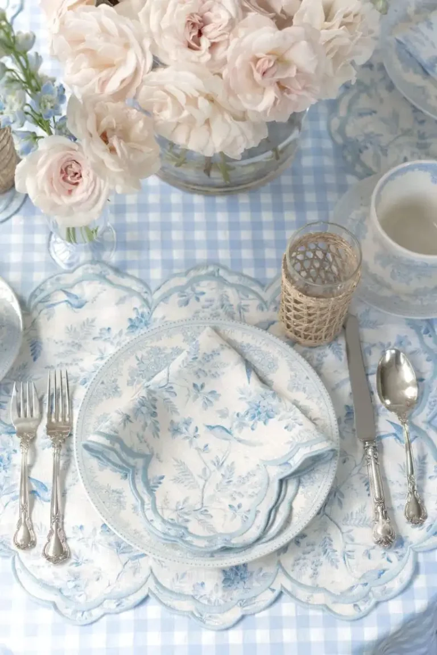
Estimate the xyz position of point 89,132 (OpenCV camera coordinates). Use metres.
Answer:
(-0.11, -0.17, 0.57)

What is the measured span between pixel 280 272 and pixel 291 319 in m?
0.10

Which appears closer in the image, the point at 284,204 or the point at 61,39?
the point at 61,39

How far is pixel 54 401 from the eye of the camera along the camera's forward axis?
0.78 metres

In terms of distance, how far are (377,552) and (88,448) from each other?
1.08 ft

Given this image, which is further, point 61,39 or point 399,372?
point 399,372

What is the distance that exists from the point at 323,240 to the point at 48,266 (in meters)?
0.35

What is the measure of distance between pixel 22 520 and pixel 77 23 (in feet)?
1.64

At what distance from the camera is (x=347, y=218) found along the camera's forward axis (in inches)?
34.3

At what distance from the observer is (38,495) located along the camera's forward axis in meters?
0.75

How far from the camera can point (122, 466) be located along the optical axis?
716 mm

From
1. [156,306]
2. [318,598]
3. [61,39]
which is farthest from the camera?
[156,306]

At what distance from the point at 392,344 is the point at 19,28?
692 mm

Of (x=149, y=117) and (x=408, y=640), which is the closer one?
(x=149, y=117)

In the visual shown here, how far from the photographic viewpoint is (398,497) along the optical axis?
2.45 ft

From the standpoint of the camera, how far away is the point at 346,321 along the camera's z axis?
83 cm

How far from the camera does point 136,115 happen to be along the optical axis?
23.1 inches

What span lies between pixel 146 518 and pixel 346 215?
1.49ft

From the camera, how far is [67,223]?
63 centimetres

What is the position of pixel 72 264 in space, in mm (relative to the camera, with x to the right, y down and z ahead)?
(-187, -81, 864)

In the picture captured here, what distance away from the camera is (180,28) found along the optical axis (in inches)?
21.4

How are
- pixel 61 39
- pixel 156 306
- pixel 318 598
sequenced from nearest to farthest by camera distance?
1. pixel 61 39
2. pixel 318 598
3. pixel 156 306

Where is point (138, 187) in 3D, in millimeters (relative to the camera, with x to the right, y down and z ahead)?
(-73, -129, 617)
